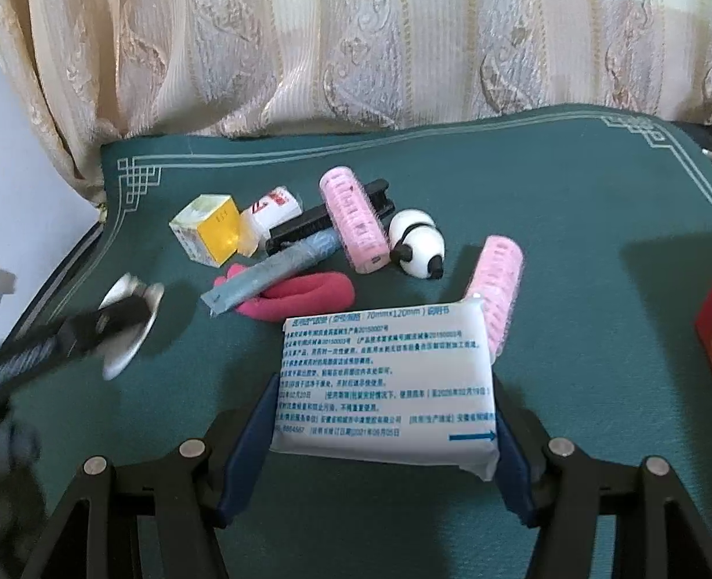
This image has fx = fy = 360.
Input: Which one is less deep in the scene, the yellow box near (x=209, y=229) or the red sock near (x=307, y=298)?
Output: red sock
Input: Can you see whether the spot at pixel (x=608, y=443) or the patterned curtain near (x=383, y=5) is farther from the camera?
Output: patterned curtain near (x=383, y=5)
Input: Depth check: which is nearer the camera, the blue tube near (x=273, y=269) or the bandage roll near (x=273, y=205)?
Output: blue tube
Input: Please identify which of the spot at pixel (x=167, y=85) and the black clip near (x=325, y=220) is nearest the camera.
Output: black clip near (x=325, y=220)
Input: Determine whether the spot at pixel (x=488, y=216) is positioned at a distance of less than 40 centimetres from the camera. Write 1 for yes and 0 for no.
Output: 1
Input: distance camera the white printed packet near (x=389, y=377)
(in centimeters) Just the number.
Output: 10.3
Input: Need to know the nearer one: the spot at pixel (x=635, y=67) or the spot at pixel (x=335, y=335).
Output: spot at pixel (x=335, y=335)
